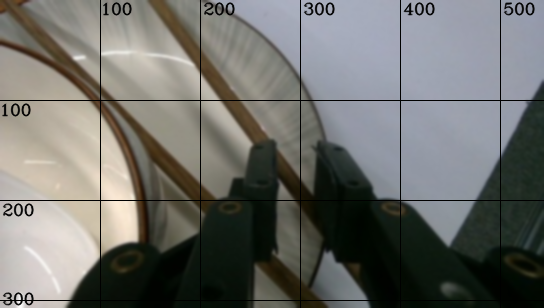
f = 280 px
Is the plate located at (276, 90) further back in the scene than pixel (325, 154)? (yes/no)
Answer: yes
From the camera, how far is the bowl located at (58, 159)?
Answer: ~11.7 cm
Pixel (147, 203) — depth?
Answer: ~6.9 cm
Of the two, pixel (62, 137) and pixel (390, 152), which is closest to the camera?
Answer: pixel (62, 137)
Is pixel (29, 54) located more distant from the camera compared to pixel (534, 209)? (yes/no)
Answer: no
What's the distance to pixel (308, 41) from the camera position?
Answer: ~16.1 cm
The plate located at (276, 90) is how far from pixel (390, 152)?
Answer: ~7.3 cm
